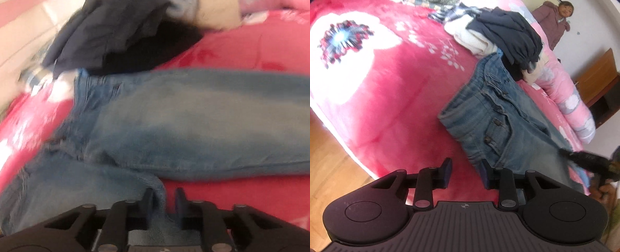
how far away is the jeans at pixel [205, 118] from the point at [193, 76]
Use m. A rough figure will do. ~0.11 m
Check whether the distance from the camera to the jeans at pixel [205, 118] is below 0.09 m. no
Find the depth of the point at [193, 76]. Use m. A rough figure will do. ~0.30 m
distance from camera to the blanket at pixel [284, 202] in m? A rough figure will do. ~0.13 m
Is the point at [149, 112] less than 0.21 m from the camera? no
